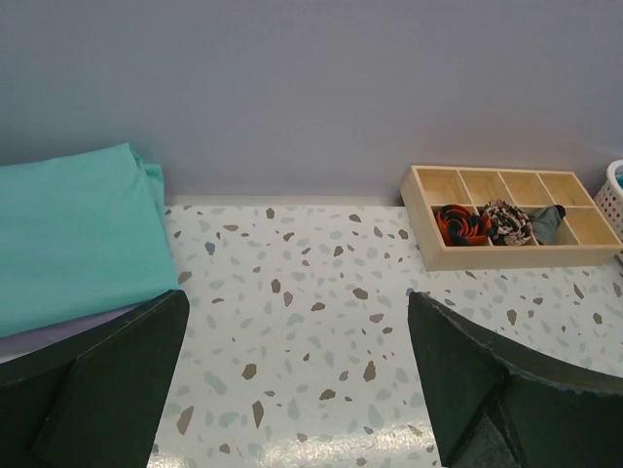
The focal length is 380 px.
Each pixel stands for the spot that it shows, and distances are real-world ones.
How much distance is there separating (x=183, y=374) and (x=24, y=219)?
24.4 cm

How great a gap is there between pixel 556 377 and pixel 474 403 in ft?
0.08

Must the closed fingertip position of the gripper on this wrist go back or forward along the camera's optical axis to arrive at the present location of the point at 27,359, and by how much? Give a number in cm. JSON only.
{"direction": "back", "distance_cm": 6.7}

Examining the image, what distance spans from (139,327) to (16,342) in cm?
38.1

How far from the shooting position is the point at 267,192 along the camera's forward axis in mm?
593

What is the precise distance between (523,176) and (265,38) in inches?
18.78

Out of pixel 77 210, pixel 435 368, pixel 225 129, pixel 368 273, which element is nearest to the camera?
pixel 435 368

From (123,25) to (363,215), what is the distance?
383mm

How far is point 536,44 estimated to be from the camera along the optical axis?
17.96 inches

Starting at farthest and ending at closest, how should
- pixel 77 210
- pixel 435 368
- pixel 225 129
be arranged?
pixel 225 129 > pixel 77 210 > pixel 435 368

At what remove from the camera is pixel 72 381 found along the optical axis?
0.08 meters

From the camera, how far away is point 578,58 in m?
0.48

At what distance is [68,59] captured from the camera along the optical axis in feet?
1.29

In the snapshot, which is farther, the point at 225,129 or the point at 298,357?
the point at 225,129

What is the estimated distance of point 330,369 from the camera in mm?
441

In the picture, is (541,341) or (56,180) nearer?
(56,180)

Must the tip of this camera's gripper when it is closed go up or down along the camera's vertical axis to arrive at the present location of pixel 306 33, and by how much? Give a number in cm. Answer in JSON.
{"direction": "up", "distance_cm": 24.4}

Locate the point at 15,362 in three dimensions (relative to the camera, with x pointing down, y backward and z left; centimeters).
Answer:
(2.6, -7.9, 6.4)

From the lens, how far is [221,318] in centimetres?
45.4

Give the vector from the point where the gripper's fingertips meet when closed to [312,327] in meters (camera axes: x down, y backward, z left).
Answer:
(0.086, -0.318, -0.002)

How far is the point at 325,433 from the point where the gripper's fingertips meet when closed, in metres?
0.31

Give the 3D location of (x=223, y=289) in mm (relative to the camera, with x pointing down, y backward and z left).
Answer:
(65, -476, 118)

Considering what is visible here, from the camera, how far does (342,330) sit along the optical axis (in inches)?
18.57

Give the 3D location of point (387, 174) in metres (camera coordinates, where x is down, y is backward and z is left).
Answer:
(-0.100, -0.602, -0.111)

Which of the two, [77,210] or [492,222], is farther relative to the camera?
[492,222]

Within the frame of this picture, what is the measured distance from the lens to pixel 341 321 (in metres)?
0.48

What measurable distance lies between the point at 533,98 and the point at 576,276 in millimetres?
282
